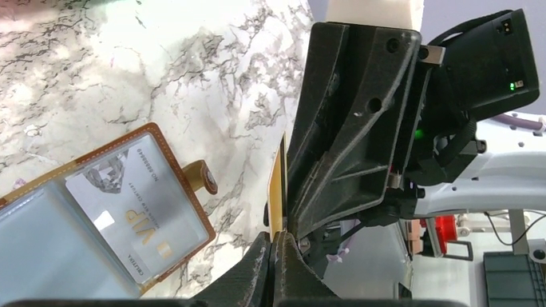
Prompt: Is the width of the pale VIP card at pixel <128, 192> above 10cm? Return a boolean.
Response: false

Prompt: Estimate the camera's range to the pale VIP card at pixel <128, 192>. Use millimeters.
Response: 231mm

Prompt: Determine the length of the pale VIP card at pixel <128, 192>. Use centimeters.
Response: 9.0cm

